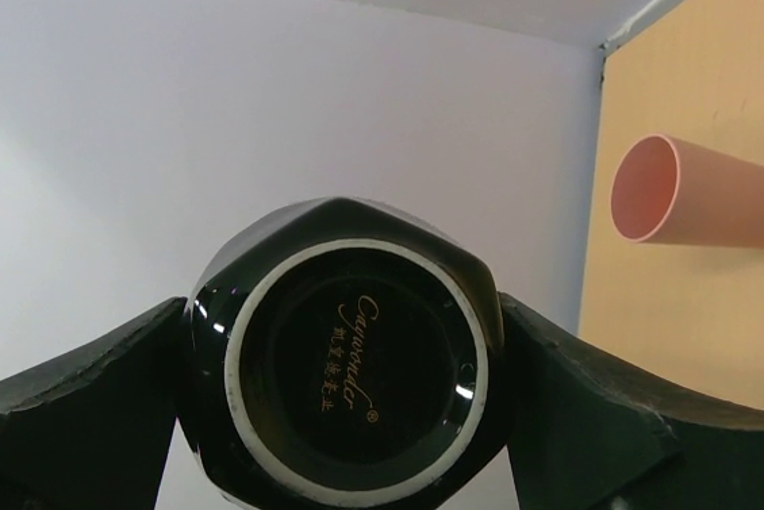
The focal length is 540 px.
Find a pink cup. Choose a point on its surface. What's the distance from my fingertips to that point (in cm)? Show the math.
Where the fingertips would meet: at (341, 309), depth ≈ 14.9 cm
Pink cup: at (679, 192), depth ≈ 37.3 cm
Forward = object depth − fingertip depth = 37.3 − 14.9 = 22.4 cm
Right of the fingertips ≈ 23.0 cm
Down from the fingertips ≈ -5.3 cm
Distance = √(forward² + right² + down²) = √(22.4² + 23.0² + (-5.3)²) = 32.5 cm
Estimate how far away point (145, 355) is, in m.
0.116
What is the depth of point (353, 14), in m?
0.758
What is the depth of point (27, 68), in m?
0.716
